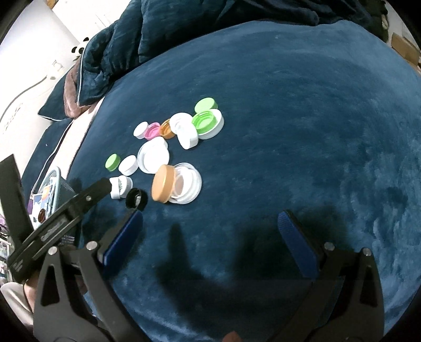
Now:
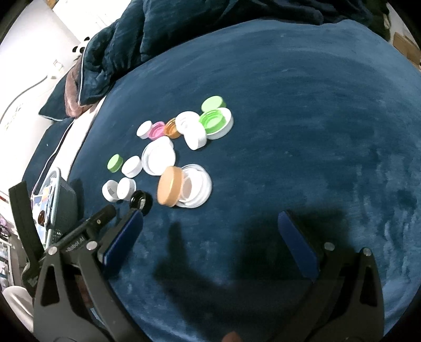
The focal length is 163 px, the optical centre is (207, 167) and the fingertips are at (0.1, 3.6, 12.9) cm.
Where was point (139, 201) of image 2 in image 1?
[135, 198]
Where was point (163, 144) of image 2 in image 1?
[158, 144]
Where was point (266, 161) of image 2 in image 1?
[256, 158]
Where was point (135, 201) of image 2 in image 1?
[132, 198]
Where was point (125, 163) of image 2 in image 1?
[122, 162]
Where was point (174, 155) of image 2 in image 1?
[168, 154]
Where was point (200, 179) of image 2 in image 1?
[191, 177]
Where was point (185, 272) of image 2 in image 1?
[176, 265]
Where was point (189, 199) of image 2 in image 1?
[180, 196]
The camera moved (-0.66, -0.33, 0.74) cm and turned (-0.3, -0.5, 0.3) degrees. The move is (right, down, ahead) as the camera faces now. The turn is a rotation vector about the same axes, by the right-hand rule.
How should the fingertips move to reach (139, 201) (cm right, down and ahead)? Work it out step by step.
Same point in image 1: (135, 198)
Lens distortion: small
With the camera's turn undone = (135, 198) rotated by (0.3, 0.5, -0.3) degrees = (137, 197)
Shift in y = 197 - 201 = -4 px, too small to triangulate
Depth by eye ≈ 17.1 cm
Right of the camera ≈ -7.7 cm
Down from the camera ≈ 3.9 cm
Offset = (right, down, depth) - fingertips = (-7.7, 3.9, 17.1) - (0.1, 3.6, 12.9) = (-7.8, 0.3, 4.2) cm
Between the fingers? no
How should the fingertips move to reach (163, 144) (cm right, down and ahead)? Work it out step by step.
Same point in image 1: (158, 144)
Lens distortion: small
With the camera's turn undone = (158, 144) rotated by (0.3, 0.5, -0.3) degrees = (159, 143)
Shift in x = 159 - 163 = -4 px, too small to triangulate
Depth by eye ≈ 19.5 cm
Right of the camera ≈ -5.4 cm
Down from the camera ≈ -2.9 cm
Offset = (right, down, depth) - fingertips = (-5.4, -2.9, 19.5) - (0.1, 3.6, 12.9) = (-5.5, -6.5, 6.6) cm
Between the fingers? no
